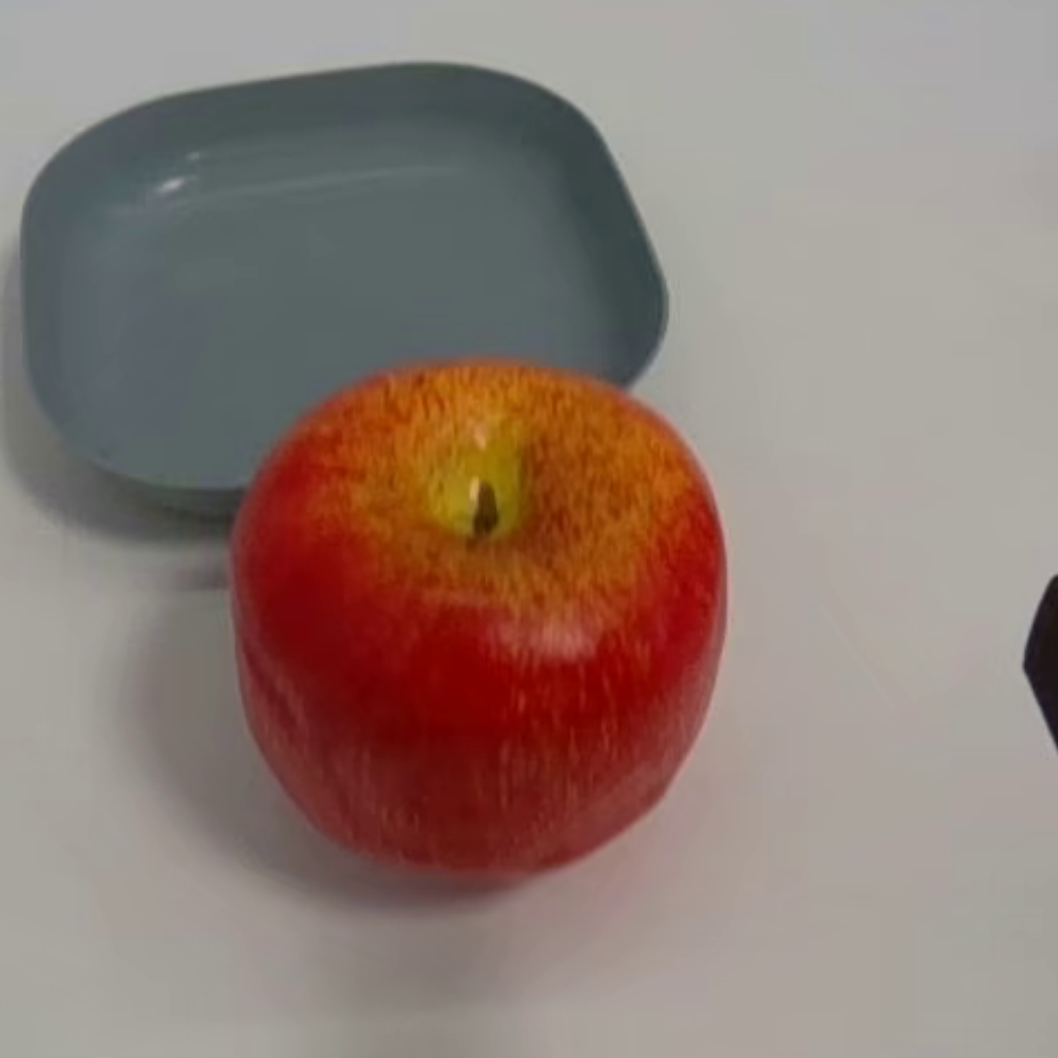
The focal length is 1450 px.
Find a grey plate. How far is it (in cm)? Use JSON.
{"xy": [294, 231], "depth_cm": 34.9}
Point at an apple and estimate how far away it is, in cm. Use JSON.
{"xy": [473, 540], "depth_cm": 20.4}
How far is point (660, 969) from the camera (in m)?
0.238
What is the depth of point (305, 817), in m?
0.258
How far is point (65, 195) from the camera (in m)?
0.335
